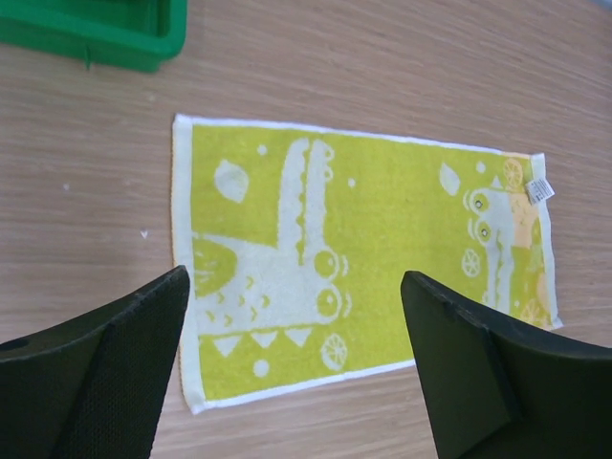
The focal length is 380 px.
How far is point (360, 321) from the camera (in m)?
0.368
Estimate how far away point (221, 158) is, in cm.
32.6
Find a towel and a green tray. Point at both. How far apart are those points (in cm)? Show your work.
Towel: at (302, 224), depth ≈ 35.2 cm
Green tray: at (130, 33), depth ≈ 24.5 cm
Difference in the image plane ≈ 16.7 cm
Depth difference = 35.2 - 24.5 = 10.7 cm
Distance = √(difference in the image plane² + depth difference²) = √(16.7² + 10.7²) = 19.8 cm
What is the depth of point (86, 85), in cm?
28.6
